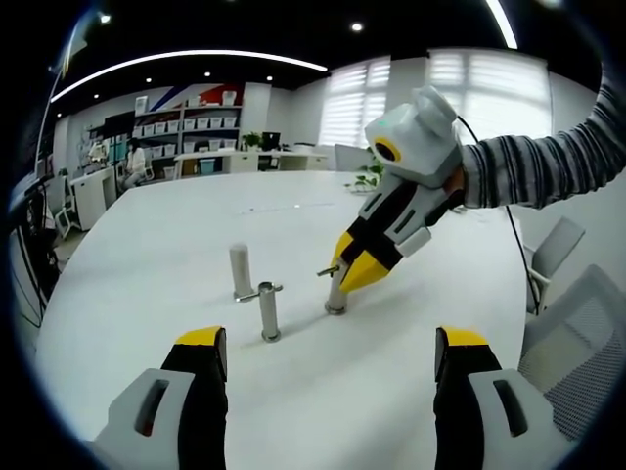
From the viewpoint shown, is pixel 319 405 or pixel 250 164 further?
pixel 250 164

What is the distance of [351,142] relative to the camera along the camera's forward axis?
11.127ft

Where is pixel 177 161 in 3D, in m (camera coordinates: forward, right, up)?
(2.206, -2.099, 1.100)

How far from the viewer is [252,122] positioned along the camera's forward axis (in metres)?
4.46

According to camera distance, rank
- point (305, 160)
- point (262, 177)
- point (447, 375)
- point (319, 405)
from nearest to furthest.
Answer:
1. point (447, 375)
2. point (319, 405)
3. point (262, 177)
4. point (305, 160)

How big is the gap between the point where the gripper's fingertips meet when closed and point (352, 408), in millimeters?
77

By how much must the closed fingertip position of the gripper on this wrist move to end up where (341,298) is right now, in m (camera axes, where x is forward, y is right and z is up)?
(0.101, 0.013, -0.005)

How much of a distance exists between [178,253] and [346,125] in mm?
3835

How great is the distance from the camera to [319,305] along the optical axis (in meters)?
0.23

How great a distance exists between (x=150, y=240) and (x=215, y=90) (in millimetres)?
5519

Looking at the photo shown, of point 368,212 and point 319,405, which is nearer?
point 319,405

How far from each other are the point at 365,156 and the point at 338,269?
1.40 meters

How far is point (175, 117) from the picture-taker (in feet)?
10.54

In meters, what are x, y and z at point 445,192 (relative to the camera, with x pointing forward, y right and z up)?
(0.156, 0.103, 0.041)

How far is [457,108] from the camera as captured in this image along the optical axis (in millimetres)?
1768

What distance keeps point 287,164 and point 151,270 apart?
3.70m

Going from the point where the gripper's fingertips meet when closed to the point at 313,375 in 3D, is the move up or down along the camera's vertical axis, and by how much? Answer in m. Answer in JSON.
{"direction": "down", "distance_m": 0.058}

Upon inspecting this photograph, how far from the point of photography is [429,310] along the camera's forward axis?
0.780 feet

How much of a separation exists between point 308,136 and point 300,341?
16.233ft

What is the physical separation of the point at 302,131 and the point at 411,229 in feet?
17.03

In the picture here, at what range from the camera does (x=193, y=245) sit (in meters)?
0.31

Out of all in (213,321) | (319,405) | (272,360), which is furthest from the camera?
(213,321)

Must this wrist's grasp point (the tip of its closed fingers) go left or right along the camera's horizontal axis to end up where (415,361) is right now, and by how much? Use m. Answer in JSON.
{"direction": "right", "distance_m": 0.084}

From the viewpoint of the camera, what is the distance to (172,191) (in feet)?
1.96

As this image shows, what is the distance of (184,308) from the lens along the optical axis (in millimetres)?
185

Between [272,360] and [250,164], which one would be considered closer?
[272,360]

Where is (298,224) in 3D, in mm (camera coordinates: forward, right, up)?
(441, -60, 31)
